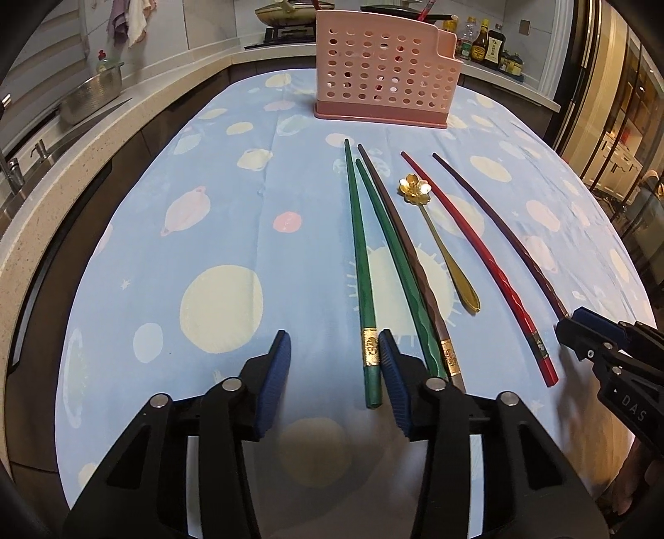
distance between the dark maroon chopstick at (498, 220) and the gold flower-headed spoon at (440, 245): 3 inches
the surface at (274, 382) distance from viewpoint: 4 inches
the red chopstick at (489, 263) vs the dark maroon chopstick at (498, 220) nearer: the red chopstick
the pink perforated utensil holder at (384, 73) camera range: 9 inches
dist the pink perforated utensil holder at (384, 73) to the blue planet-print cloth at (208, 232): 10 inches
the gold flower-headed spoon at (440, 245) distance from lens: 6 inches
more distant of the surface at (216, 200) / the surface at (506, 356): the surface at (216, 200)
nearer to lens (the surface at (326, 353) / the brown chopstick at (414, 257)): the surface at (326, 353)
